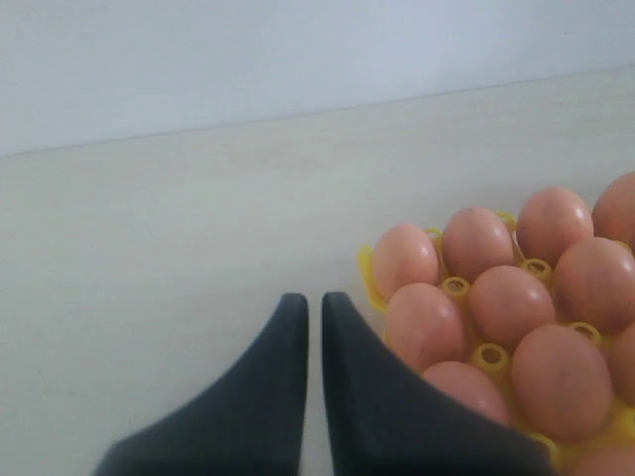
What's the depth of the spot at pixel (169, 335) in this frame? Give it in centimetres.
36.8 centimetres

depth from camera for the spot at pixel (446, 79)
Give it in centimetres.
59.8 centimetres

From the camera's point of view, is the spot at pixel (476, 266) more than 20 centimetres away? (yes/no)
yes

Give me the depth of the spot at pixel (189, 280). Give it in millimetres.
409 millimetres

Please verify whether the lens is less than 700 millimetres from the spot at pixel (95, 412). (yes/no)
yes

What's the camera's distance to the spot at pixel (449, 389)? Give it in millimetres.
242 millimetres

